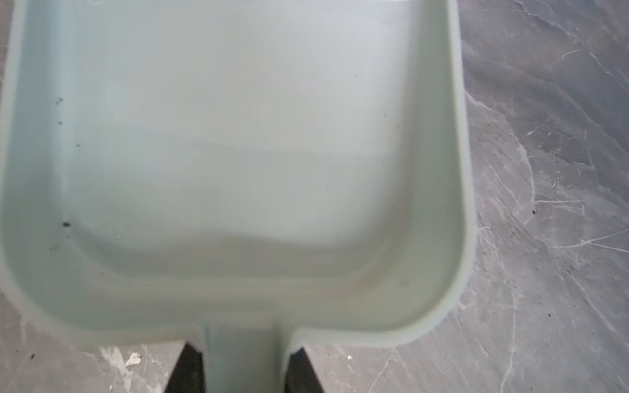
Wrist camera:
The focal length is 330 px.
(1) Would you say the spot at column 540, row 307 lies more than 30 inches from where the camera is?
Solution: no
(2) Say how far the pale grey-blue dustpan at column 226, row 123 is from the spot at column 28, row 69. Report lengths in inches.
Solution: 2.4 inches
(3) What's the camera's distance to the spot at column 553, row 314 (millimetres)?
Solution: 343 millimetres
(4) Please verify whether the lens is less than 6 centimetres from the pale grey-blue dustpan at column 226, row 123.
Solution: no
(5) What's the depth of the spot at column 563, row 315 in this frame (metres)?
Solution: 0.349 metres
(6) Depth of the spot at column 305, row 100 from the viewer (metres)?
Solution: 0.113 metres
